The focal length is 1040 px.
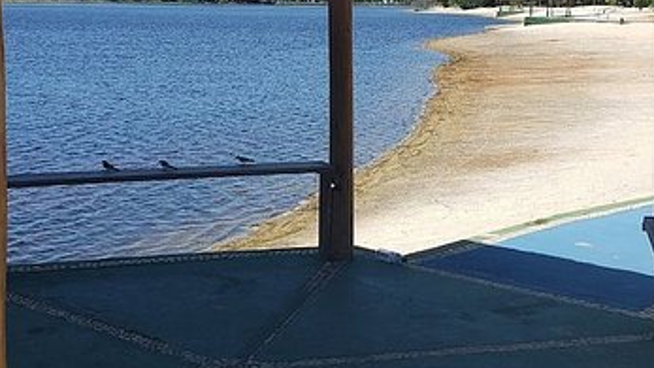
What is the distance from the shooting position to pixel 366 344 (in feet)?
15.6

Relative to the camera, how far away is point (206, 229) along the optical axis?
37.3 feet

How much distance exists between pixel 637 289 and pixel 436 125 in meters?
14.4

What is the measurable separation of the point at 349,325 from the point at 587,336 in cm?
109

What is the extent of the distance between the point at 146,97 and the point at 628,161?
63.1 ft

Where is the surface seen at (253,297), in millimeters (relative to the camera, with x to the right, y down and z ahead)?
(-378, 573, 5373)

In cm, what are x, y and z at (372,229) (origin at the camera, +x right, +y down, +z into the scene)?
(43, 43, 1008)

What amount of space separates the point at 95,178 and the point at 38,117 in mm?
20168

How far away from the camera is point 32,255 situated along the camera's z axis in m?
10.1

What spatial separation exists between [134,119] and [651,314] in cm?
2004

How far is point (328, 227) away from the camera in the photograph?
239 inches

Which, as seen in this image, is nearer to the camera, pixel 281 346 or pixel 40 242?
pixel 281 346

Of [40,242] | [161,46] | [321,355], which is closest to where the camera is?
[321,355]

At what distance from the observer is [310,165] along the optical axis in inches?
244

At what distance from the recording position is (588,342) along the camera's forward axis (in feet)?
15.8

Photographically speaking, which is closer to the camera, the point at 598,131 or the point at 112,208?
the point at 112,208

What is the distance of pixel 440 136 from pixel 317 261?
12.3 meters

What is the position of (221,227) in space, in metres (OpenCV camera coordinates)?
(-1.16, 0.47, 11.40)

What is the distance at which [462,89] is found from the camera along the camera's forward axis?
2791 centimetres

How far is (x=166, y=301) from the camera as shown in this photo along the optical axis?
531 cm

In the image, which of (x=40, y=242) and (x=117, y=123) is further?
(x=117, y=123)

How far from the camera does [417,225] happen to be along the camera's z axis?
32.8 ft

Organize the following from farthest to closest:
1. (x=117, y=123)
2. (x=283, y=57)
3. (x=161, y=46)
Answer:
(x=161, y=46) > (x=283, y=57) > (x=117, y=123)
